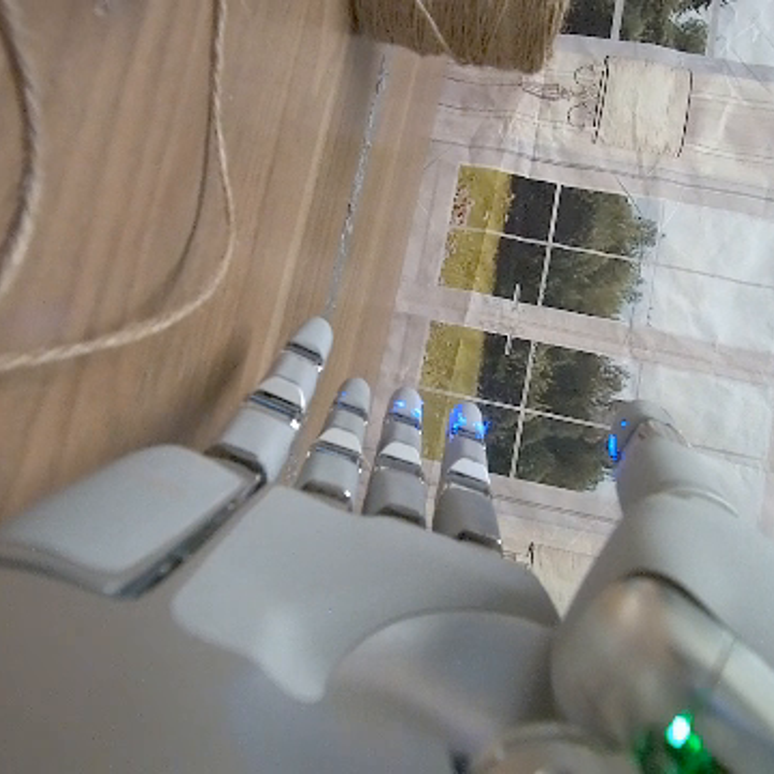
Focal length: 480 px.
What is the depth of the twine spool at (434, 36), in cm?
25.2
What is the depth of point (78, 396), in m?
0.115
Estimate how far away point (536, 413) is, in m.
0.565
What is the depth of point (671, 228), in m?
0.588
